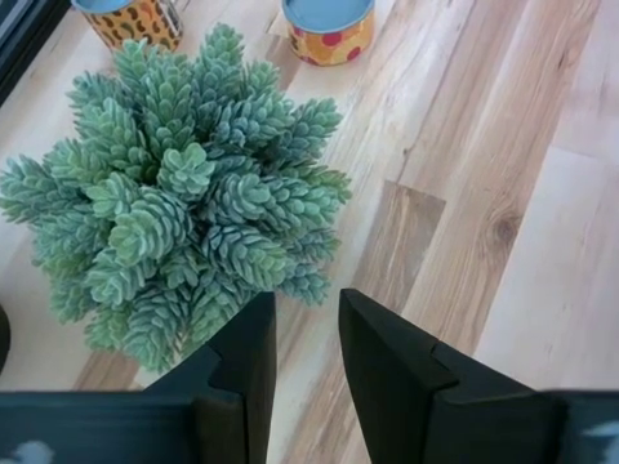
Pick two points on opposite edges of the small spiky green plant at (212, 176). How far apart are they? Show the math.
True size ≈ 13.0 cm
Edges: (35, 253), (338, 122)
Apparent size = sqrt((338 - 35)^2 + (253 - 122)^2) = 330 px
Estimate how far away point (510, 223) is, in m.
0.250
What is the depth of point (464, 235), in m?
0.253
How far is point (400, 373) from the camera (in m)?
0.067
